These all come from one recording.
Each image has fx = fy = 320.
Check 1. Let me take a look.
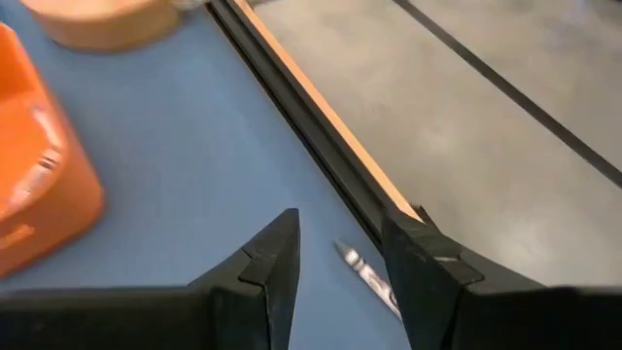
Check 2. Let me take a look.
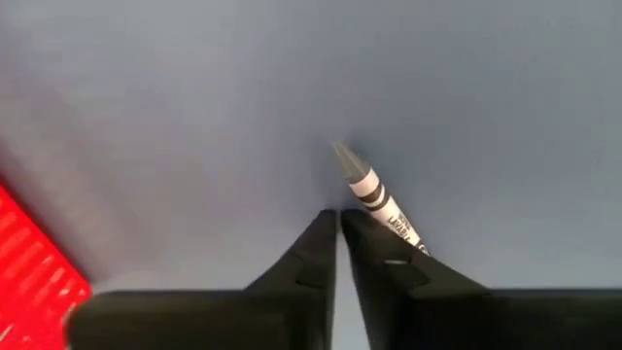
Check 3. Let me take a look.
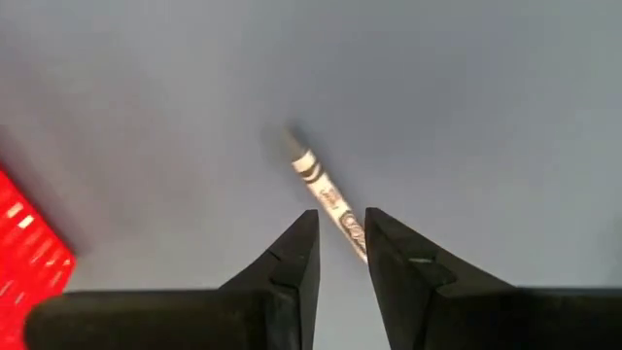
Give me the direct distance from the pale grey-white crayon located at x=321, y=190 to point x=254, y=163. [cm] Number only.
2.9
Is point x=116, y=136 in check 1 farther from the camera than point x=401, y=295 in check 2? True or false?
True
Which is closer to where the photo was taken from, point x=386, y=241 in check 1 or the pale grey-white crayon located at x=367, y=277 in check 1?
point x=386, y=241 in check 1
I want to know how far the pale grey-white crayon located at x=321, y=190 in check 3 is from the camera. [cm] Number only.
13.1
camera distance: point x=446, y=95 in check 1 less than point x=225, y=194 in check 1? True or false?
False
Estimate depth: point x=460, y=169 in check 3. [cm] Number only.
12.7
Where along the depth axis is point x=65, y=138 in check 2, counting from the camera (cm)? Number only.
9.2
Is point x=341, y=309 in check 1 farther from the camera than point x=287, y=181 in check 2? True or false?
True
